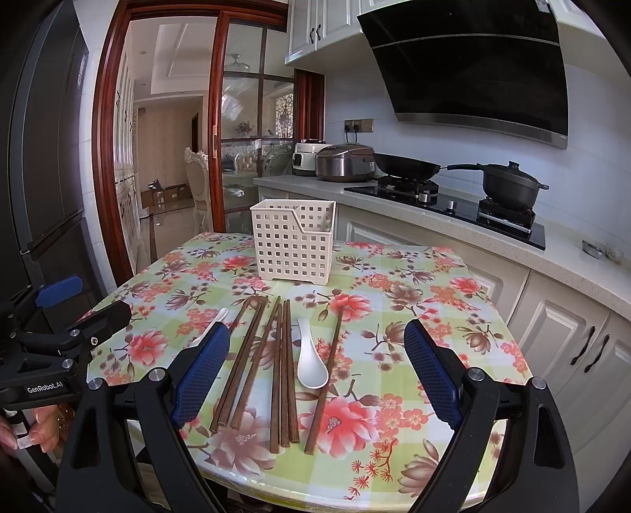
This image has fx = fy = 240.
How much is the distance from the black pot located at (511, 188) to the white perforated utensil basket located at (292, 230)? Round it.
70 centimetres.

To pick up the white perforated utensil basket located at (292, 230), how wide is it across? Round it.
15 centimetres.

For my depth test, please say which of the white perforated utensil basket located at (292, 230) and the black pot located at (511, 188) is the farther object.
The black pot.

